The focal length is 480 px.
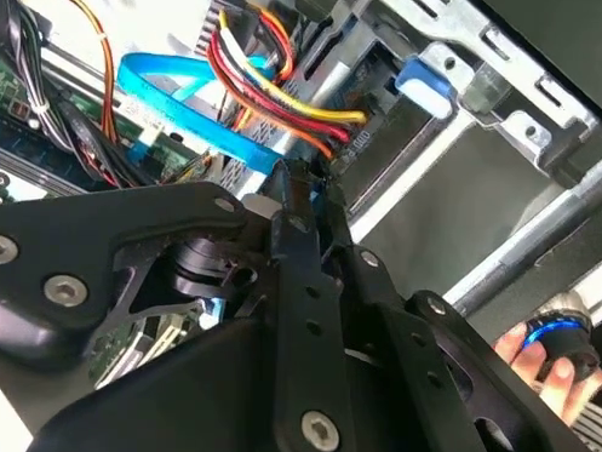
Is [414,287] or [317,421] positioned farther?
[414,287]

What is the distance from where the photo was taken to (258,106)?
0.148 meters

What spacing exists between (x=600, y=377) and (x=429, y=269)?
28.9 cm

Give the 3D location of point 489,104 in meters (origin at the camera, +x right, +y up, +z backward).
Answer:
(0.058, 0.038, -0.152)

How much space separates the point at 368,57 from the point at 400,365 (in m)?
0.100

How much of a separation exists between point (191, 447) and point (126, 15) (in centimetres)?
26.7

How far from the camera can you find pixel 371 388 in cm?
8.6

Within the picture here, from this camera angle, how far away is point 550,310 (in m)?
0.410

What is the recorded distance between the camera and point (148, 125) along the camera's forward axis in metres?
0.243

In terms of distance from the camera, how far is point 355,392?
8.3 centimetres

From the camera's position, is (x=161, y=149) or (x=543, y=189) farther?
(x=161, y=149)

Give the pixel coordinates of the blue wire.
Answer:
(195, 118)

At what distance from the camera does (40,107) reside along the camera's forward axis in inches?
8.16

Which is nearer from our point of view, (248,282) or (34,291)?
(34,291)

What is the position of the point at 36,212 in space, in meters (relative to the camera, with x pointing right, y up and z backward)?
(-0.044, 0.002, -0.077)

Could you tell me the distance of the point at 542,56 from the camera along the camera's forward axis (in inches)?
4.98

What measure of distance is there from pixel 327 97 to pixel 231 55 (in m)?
0.032

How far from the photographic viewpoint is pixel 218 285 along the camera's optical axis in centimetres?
10.8
